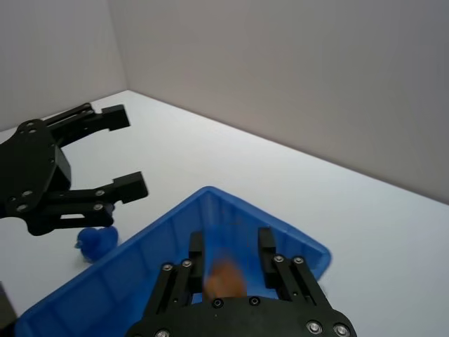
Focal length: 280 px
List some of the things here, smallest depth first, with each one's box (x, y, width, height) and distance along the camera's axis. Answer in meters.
blue plastic bin: [15, 187, 316, 150], 0.297 m
blue rubber duck: [75, 226, 44, 37], 0.345 m

